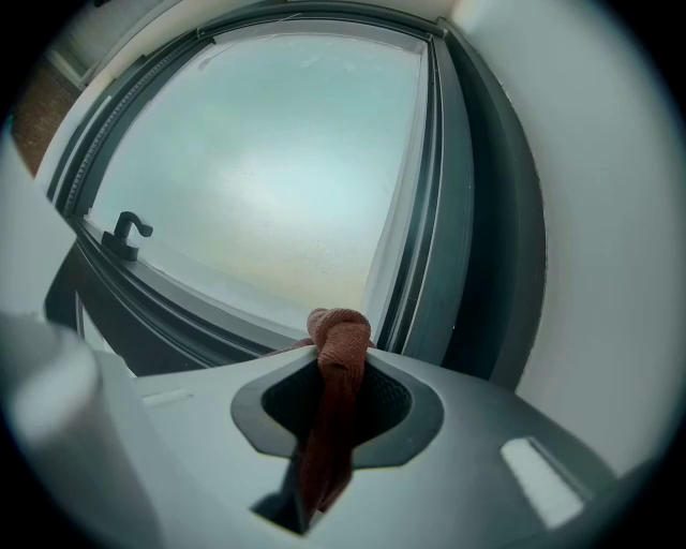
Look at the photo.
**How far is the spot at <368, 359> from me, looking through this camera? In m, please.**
Close to 0.081 m.

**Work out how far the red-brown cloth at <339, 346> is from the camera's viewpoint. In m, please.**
Approximately 0.082 m.

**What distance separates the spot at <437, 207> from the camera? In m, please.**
I'd estimate 0.092 m.

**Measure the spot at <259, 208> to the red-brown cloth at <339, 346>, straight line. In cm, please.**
Looks like 16.7 cm.

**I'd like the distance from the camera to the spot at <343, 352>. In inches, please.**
Roughly 3.2 in.

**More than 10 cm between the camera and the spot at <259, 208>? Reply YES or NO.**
YES

